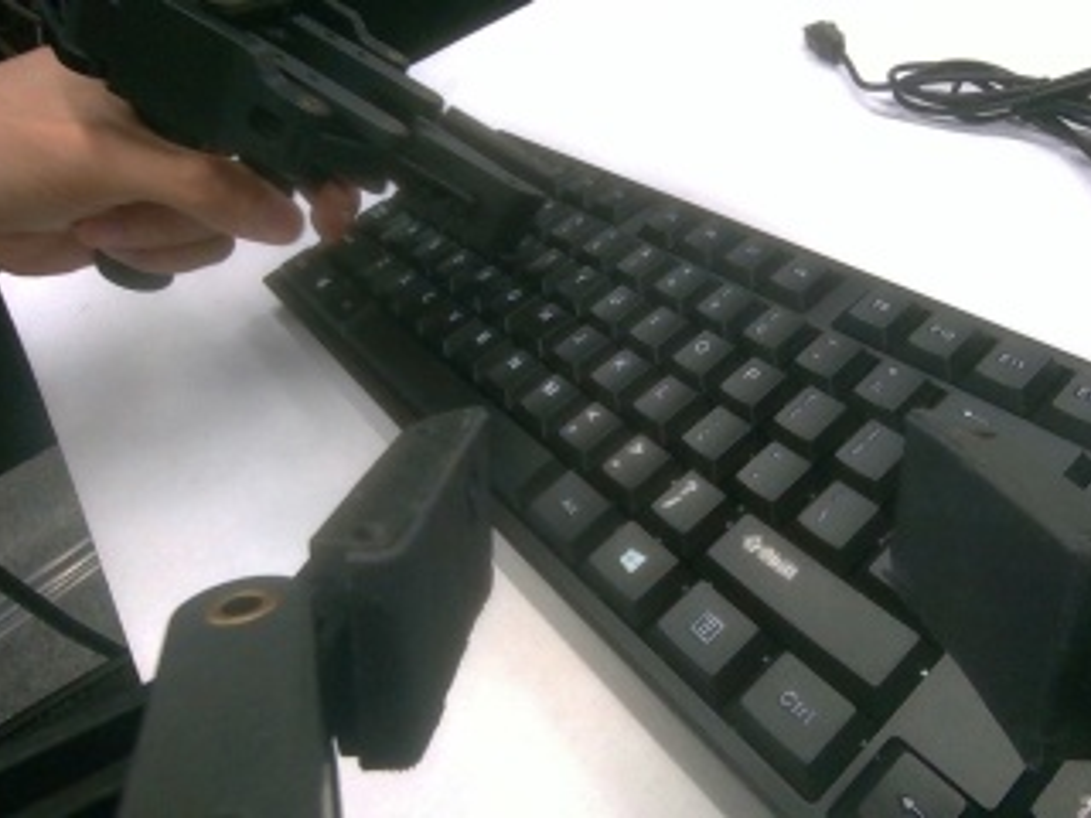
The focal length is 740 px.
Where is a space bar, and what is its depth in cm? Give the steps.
Pixel: (840, 625)
Edges: (720, 543), (891, 666)
Size in the image = √((891 − 720)² + (666 − 543)²) = 211 px
True size ≈ 4.3 cm
Distance from the camera = focal length × true size ÷ size in the image = 740 × 4.3 ÷ 211 = 15.1 cm
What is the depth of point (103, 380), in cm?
31.0
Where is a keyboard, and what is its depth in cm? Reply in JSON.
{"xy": [700, 366], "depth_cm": 20.4}
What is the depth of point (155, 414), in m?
0.284
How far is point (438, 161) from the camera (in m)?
0.218
